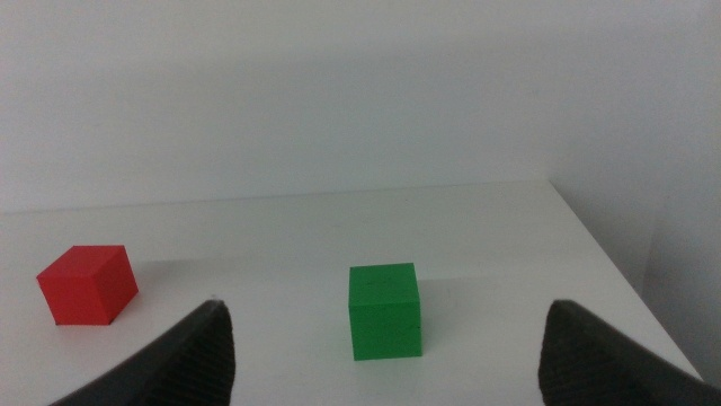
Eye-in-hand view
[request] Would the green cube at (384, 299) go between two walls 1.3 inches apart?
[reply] No
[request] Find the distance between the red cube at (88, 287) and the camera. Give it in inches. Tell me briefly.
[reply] Seen from the camera, the red cube at (88, 287) lies at a depth of 16.5 inches.
